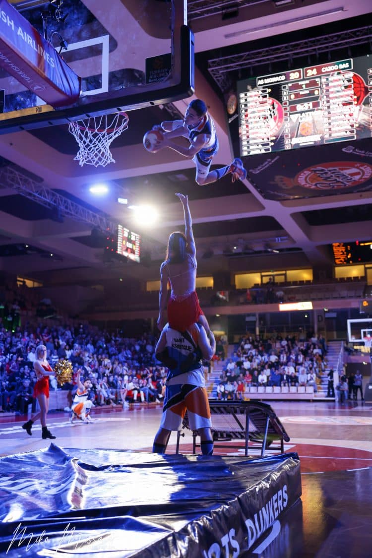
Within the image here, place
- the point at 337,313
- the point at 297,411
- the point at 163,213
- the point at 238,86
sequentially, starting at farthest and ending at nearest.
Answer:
the point at 337,313 > the point at 163,213 > the point at 297,411 > the point at 238,86

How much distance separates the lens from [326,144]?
31.9ft

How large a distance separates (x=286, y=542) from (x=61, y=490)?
1319mm

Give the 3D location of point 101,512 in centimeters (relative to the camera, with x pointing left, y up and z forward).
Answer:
(41, -112, 234)

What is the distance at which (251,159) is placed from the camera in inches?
434

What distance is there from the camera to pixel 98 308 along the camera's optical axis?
3127cm

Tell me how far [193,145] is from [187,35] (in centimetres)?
96

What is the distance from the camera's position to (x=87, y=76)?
15.5 ft

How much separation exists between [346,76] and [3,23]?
7.10 metres

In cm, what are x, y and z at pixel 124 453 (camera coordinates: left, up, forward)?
(54, -154, 433)

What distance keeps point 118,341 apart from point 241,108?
17601 mm

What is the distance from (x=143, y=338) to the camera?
28.2 m

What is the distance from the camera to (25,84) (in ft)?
14.6

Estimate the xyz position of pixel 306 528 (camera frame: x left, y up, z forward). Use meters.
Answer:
(-0.73, -1.51, 2.95)

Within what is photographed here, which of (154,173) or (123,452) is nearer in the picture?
(123,452)

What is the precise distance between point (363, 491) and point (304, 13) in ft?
25.0

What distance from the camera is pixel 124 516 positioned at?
2211mm

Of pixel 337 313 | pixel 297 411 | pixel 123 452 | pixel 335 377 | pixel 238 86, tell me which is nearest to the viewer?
pixel 123 452

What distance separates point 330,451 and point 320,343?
1911 centimetres

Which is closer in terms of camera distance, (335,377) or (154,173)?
(154,173)

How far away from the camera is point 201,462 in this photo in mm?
3639

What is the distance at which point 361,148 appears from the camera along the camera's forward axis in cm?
1016
